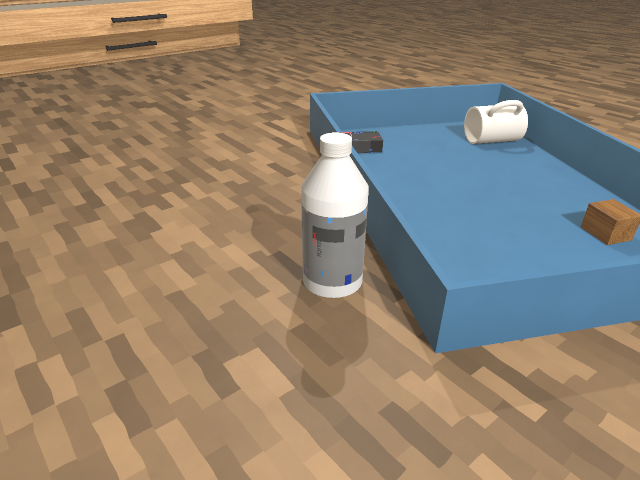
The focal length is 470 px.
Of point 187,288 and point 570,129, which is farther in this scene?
point 570,129

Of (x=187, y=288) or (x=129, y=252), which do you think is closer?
(x=187, y=288)

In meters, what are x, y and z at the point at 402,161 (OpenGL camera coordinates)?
(0.140, 0.133, -0.806)

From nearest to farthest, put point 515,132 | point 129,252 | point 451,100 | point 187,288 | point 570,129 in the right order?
point 187,288 < point 129,252 < point 570,129 < point 515,132 < point 451,100

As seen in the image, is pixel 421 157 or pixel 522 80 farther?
pixel 522 80

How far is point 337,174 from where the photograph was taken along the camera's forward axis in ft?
1.46

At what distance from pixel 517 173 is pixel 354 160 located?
302 millimetres

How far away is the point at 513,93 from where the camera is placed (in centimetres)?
92.2

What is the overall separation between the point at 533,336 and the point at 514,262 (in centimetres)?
12.3

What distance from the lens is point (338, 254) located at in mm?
476

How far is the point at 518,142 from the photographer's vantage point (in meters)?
0.88

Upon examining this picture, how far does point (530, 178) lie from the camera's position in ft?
2.47

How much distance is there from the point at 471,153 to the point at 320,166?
47.7 cm

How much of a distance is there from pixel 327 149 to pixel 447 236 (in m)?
0.24

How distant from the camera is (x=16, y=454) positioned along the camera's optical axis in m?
0.35

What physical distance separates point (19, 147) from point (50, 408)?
0.65m

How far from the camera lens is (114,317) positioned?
1.570 feet

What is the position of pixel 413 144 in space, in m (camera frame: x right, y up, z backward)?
(0.172, 0.175, -0.872)

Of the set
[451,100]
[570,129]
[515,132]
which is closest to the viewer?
[570,129]

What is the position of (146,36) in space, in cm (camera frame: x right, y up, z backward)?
(-52.7, 61.8, -144.2)

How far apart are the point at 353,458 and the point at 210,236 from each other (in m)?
0.35

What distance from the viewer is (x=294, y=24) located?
6.717 feet

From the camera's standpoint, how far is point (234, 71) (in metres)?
1.34
